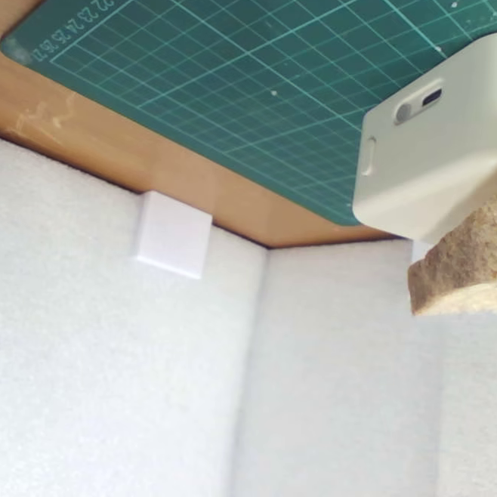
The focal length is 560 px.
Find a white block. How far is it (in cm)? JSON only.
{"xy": [175, 223], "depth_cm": 54.7}
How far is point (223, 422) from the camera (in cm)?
56.7
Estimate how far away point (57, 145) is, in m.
0.47
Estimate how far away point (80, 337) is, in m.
0.48
